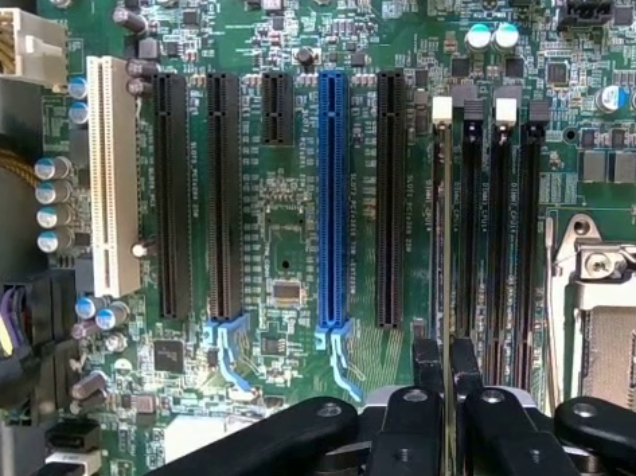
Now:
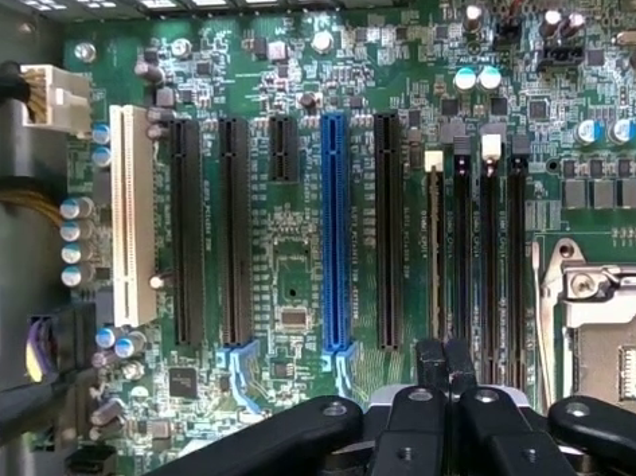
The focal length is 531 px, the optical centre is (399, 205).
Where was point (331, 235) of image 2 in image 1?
[328, 204]
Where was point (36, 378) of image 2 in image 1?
[8, 351]
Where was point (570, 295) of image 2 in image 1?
[584, 275]
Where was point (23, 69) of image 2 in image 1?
out of view
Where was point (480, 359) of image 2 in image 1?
[484, 340]
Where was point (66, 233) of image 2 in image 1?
[41, 195]
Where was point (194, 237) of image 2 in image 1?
[180, 202]
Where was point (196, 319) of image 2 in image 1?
[183, 290]
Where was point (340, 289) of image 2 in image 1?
[337, 262]
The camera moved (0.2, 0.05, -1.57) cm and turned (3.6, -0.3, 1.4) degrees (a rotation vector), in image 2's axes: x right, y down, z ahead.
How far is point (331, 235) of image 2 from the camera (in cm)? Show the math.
Same point in image 1: (328, 204)
Lens distortion: small
Without the rotation = (328, 204) rotated by (-3.6, 0.3, -1.4) degrees = (331, 239)
Parallax in y = 239 - 235 = 4 px, too small to triangulate
Depth by eye: about 20.2 cm
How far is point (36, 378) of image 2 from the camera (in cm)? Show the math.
Same point in image 1: (8, 351)
Lens distortion: too large to triangulate
Depth by eye: about 18.0 cm
